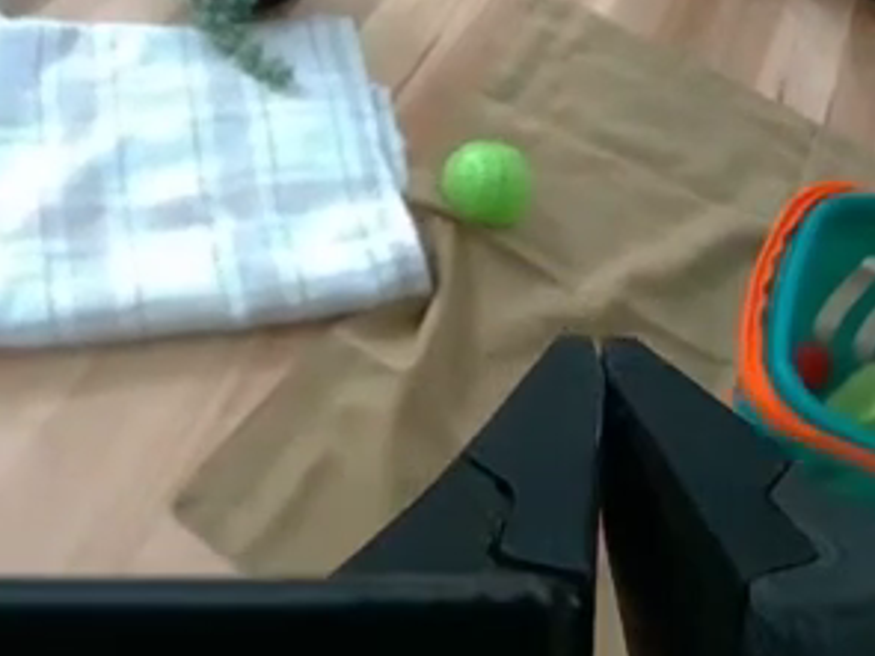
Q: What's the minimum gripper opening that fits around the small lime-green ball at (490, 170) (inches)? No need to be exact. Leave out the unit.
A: 2
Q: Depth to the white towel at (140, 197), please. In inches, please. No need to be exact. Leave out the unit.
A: 19
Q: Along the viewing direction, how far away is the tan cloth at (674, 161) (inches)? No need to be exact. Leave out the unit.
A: 25
